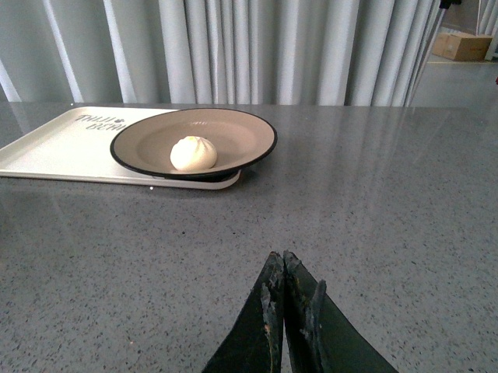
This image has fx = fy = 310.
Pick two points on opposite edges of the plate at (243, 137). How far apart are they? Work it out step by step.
True size ≈ 21.5 cm
Edge pixels: (110, 144), (275, 144)
Size in pixels = 275 - 110 = 165 px
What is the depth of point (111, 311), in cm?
25.1
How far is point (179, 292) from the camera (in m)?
0.27
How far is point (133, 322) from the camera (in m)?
0.24
